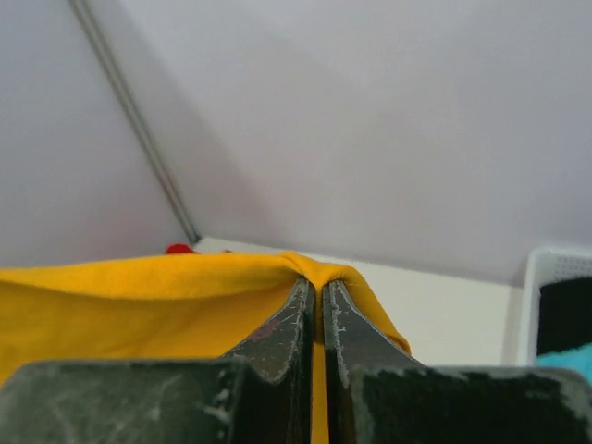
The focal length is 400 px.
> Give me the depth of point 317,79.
29.6 in
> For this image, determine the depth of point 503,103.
24.4 in
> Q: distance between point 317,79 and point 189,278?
26.2 in
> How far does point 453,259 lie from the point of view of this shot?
33.9 in
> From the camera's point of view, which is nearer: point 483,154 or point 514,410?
Point 514,410
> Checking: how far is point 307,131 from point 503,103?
14.9 in
